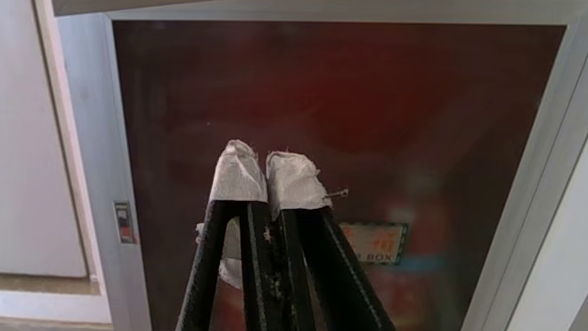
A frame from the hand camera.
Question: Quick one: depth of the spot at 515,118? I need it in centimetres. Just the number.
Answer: 81.0

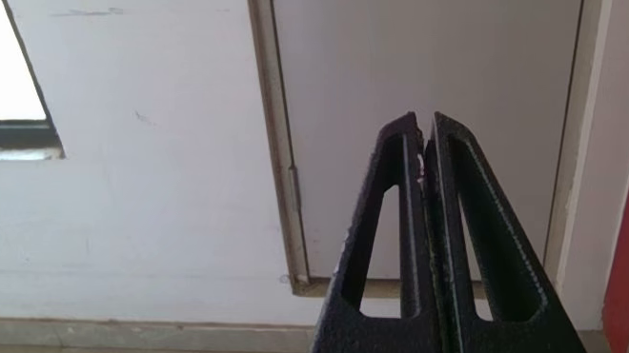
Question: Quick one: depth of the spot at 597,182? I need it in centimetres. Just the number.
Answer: 110.7

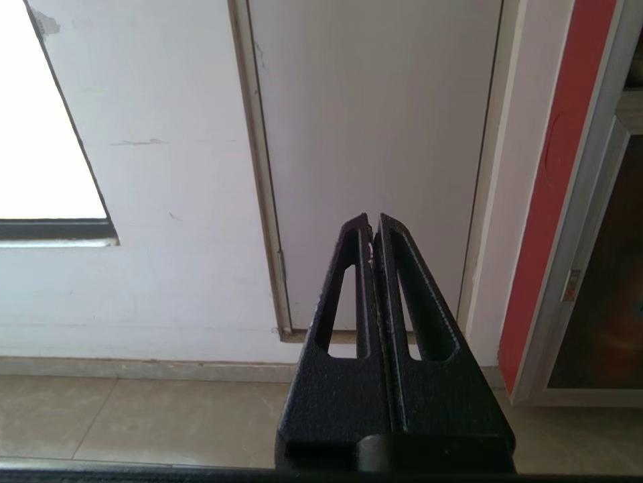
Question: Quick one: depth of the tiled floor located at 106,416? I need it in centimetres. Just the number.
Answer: 143.3

